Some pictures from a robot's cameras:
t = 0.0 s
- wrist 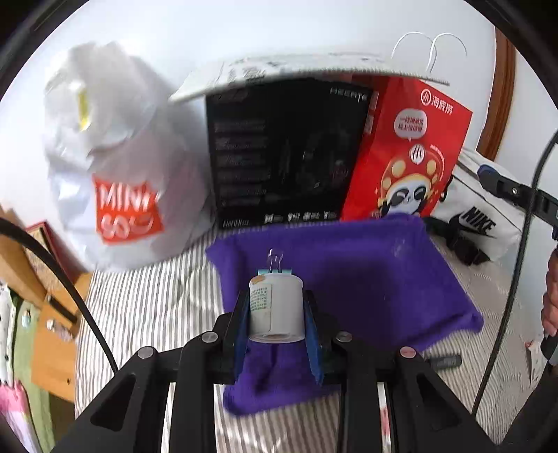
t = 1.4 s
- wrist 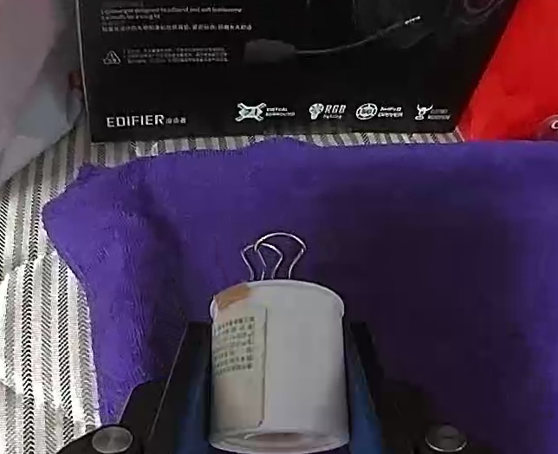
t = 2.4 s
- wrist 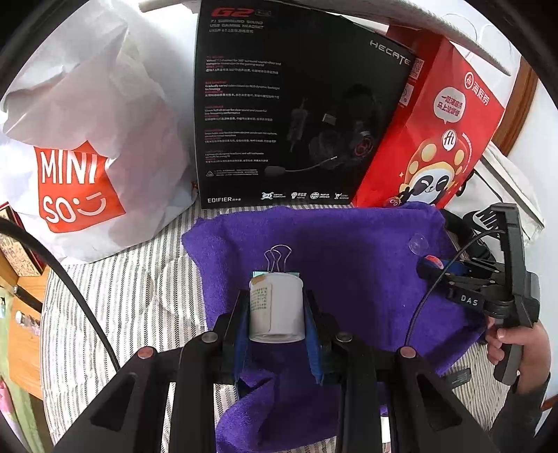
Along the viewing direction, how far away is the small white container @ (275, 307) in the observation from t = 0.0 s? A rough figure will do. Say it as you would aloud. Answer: Ten centimetres.
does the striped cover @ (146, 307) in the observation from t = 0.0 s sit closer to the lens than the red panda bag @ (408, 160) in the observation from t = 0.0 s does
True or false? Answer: True.
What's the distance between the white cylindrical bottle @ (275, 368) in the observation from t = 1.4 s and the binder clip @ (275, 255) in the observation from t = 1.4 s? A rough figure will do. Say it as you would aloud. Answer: Thirteen centimetres.
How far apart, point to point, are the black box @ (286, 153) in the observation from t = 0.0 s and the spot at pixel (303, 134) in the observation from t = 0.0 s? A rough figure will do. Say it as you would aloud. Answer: Three centimetres.
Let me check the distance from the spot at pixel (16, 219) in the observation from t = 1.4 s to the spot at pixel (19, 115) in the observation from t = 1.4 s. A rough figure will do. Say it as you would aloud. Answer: Five centimetres.
